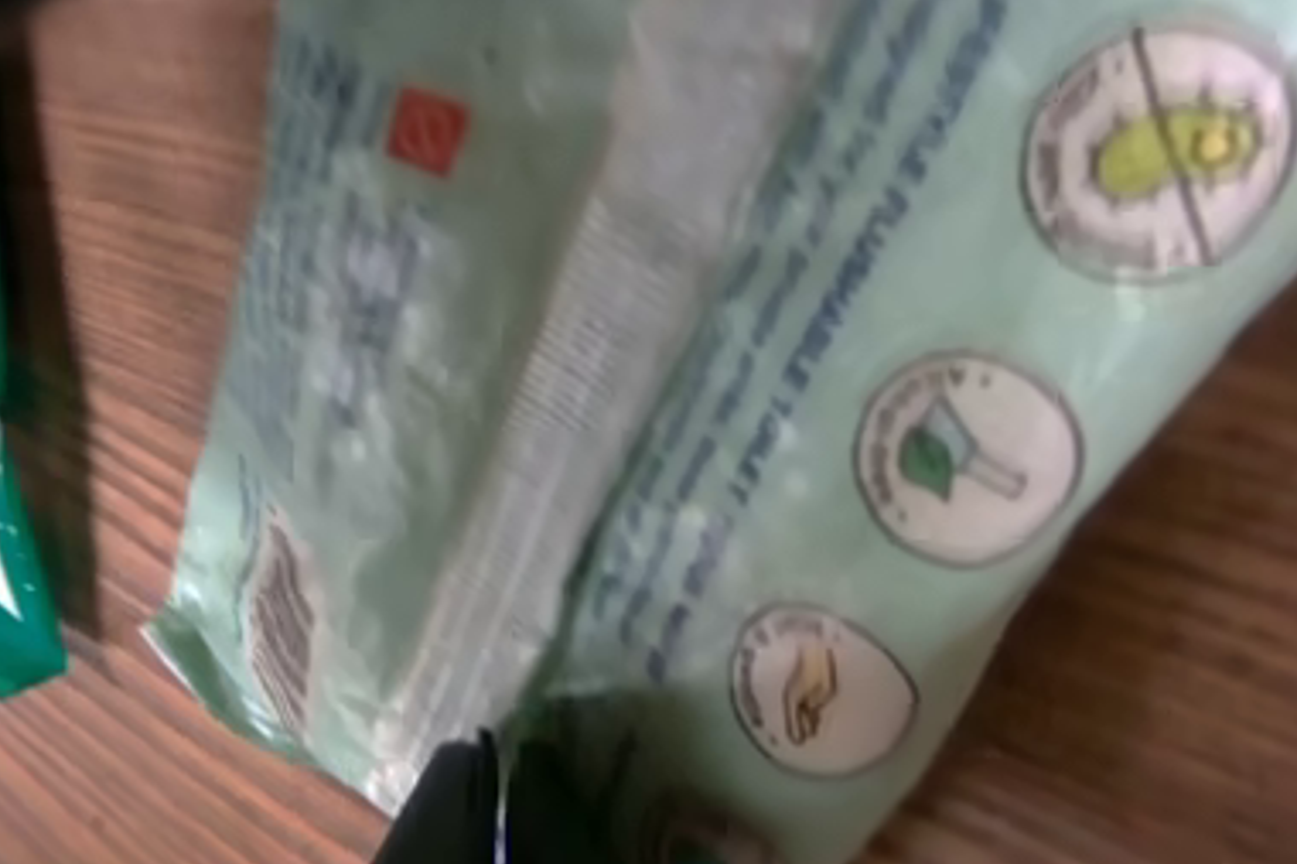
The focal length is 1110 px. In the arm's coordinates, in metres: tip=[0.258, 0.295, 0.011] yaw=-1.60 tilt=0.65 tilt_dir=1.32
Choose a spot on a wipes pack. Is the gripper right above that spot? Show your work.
Wipes pack: pixel (841, 100)
Where the gripper would land: (643, 671)
Error right in the picture ≈ 0.023 m
Error up in the picture ≈ 0.059 m
Picture right, in the arm's axes = (cos(yaw), sin(yaw)) = (cos(-1.60), sin(-1.60)) = (-0.029, -1.000)
Picture up, in the arm's axes = (-sin(yaw), cos(yaw)) = (1.000, -0.029)
Move = error right × picture right + error up × picture up = 0.023 × (-0.029, -1.000) + 0.059 × (1.000, -0.029) = (0.058, -0.025) m
New position = tip + move = (0.258, 0.295) + (0.058, -0.025) = (0.316, 0.270) m
Length of the move = √(0.058² + (-0.025)²) = 0.063 m
Lined up (within 0.02 m)? 0.063 ≥ 0.02, so no
